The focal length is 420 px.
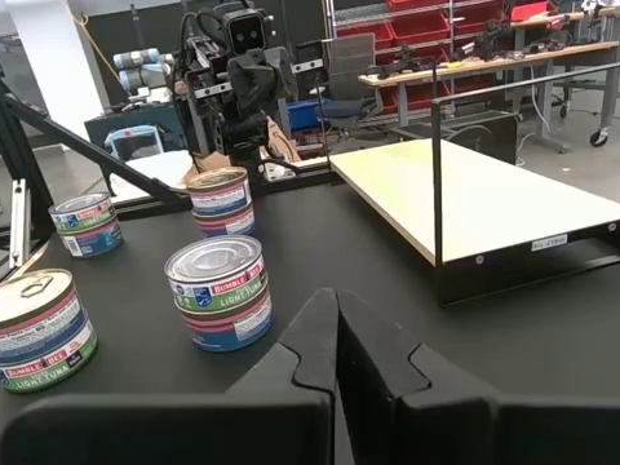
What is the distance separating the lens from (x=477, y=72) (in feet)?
10.26

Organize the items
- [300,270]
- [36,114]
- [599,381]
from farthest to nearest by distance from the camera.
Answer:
1. [36,114]
2. [300,270]
3. [599,381]

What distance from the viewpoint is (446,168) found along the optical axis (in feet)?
1.86

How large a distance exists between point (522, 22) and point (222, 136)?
11.322 feet

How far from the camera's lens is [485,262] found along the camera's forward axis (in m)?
0.36

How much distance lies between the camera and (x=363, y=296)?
1.359 feet

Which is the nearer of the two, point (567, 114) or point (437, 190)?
point (437, 190)

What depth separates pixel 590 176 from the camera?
279.4cm

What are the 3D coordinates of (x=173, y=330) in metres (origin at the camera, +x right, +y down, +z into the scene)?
(-0.134, 0.095, 0.405)

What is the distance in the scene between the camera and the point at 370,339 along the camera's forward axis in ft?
0.26

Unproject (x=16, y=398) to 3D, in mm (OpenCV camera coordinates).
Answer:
(-250, 141, 344)

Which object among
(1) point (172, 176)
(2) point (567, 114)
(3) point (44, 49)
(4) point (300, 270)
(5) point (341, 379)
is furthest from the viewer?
(2) point (567, 114)

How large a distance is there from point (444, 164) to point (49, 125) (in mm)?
611

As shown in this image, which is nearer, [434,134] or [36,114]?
[434,134]

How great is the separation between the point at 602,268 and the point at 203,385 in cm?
37.5

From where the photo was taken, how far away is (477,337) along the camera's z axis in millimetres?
339

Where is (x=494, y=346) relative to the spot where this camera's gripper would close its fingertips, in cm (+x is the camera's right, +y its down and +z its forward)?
(13.5, 6.9, 21.8)

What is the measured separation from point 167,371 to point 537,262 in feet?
1.18

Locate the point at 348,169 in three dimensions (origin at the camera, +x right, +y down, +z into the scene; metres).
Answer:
(0.055, -0.092, 0.623)

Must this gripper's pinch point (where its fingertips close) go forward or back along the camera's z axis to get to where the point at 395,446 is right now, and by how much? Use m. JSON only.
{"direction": "back", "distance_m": 0.047}

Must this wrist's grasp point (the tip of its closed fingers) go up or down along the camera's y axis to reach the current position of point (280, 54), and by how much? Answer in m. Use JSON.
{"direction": "up", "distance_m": 0.236}

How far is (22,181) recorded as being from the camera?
667 millimetres

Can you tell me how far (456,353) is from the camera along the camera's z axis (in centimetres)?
32.6

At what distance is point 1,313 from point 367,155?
524 mm

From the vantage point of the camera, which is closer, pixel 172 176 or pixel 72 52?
pixel 172 176

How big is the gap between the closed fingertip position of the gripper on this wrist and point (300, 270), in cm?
36.9

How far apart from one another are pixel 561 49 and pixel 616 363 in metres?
3.43
